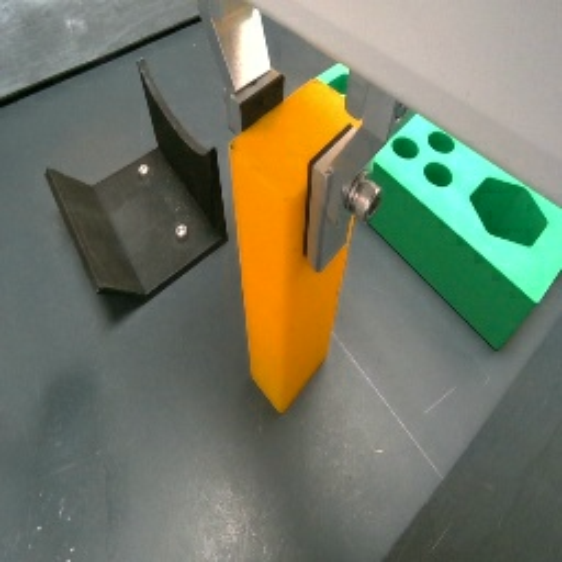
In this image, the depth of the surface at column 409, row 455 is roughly 221mm.
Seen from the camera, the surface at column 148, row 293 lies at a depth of 270mm.
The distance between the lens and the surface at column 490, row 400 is 236mm.
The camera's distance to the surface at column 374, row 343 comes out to 257mm.
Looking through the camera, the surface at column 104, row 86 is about 411mm away.
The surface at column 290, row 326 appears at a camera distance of 182mm.
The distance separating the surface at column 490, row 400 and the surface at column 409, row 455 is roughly 69mm.
